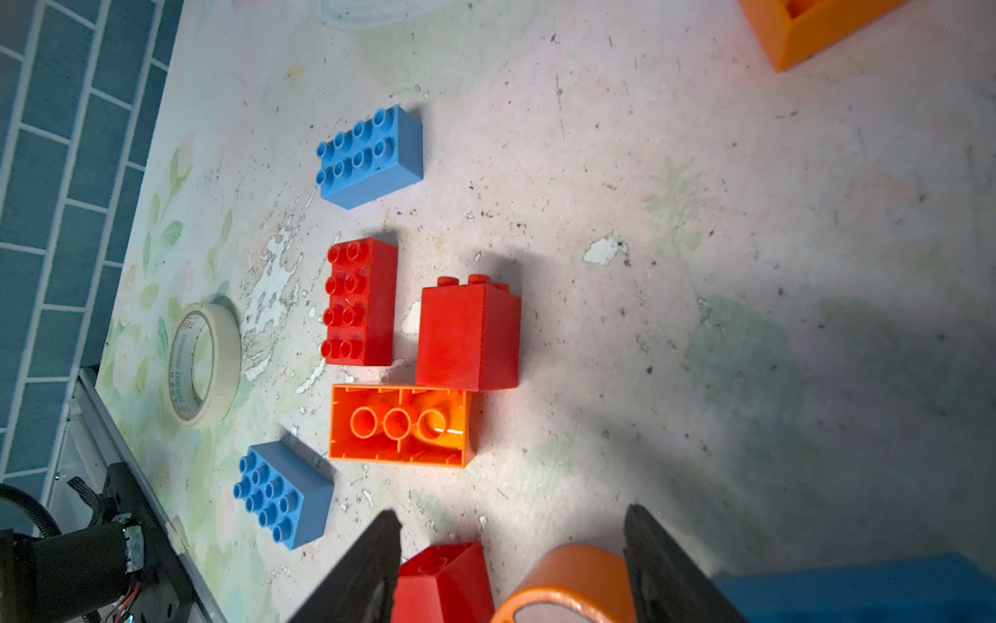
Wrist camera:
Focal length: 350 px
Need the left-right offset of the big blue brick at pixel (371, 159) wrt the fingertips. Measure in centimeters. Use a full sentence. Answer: To line the gripper up with the big blue brick at pixel (371, 159), it needs to move 7.4 cm left.
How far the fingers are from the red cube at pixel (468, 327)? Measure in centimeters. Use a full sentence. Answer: From the end effector fingertips to the red cube at pixel (468, 327) it is 6.4 cm.
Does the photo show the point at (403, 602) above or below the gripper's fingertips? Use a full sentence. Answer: The point at (403, 602) appears below the gripper's fingertips in the photo.
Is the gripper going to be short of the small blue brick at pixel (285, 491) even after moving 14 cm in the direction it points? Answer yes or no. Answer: no
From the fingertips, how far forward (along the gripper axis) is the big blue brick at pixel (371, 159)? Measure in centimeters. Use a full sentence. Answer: In the gripper's forward direction, the gap from the tips to the big blue brick at pixel (371, 159) measures 14.5 cm.
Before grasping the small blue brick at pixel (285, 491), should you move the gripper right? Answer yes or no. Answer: no
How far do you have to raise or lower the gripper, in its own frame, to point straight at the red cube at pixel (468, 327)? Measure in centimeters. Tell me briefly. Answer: Move the gripper 2.6 cm up.
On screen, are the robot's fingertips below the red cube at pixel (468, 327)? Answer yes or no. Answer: Yes.
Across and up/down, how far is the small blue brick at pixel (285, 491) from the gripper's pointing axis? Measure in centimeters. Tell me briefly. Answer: Move the gripper 12.9 cm left and 8.7 cm down.
